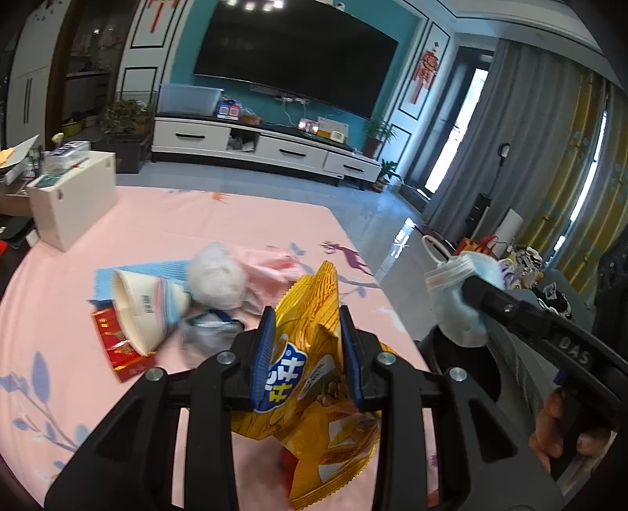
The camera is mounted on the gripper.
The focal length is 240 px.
Q1. Between the point at (145, 109) and the point at (174, 168), how far is it? Answer in metres. Round it.
A1. Roughly 0.6 metres.

Q2. What's the length of the vector from the point at (357, 209) to the point at (332, 113)? Answer in metres. Round it.
A2. ~1.0 metres

Q3. Tell me the distance from the camera to the point at (357, 209). Answer in metres. Round it.
A3. I'd estimate 1.9 metres.

Q4. What's the distance from my viewpoint to the point at (174, 168)? Answer in metres. Round it.
A4. Approximately 1.5 metres.

